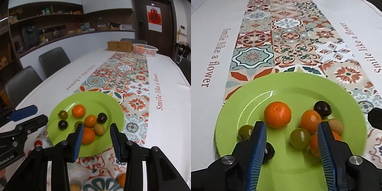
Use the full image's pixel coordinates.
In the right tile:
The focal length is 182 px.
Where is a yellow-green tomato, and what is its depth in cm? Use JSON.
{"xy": [299, 138], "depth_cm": 22.4}
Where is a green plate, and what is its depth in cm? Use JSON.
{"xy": [294, 178], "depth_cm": 19.4}
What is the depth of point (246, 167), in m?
0.074
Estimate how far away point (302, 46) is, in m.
0.447
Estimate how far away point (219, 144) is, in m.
0.218
